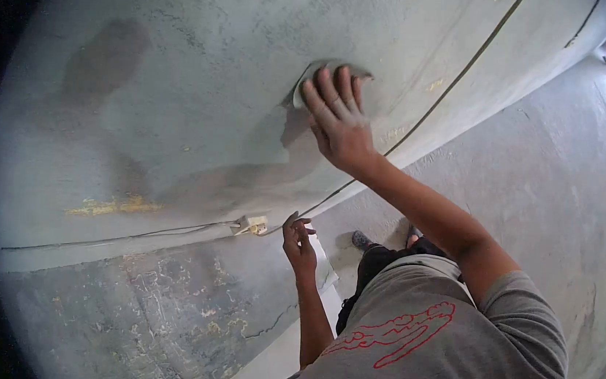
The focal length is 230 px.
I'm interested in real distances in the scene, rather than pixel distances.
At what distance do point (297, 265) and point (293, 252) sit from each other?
3.3cm

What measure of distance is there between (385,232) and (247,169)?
1.203 meters

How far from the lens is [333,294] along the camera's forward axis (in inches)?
52.08

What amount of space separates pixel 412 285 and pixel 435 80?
41.8cm

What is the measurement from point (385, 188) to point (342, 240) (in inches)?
47.92

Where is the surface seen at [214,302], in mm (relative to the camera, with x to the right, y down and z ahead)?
(-318, 387, 672)

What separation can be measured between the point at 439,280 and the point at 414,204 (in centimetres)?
16.7

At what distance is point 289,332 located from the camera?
827 mm

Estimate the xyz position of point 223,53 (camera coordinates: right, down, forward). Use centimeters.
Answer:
(-7.6, -12.3, 16.9)

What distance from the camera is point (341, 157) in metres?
0.321

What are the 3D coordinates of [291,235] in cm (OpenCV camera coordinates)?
(-2.5, 10.1, 48.6)

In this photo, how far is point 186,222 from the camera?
51.7cm

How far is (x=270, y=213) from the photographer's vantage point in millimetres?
811

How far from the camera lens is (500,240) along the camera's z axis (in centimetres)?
99.8

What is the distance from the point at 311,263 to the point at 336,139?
0.291 m

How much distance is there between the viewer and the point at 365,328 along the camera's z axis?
11.80 inches

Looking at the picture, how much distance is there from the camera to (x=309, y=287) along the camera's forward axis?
1.532ft

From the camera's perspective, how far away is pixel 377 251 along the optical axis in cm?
80.4
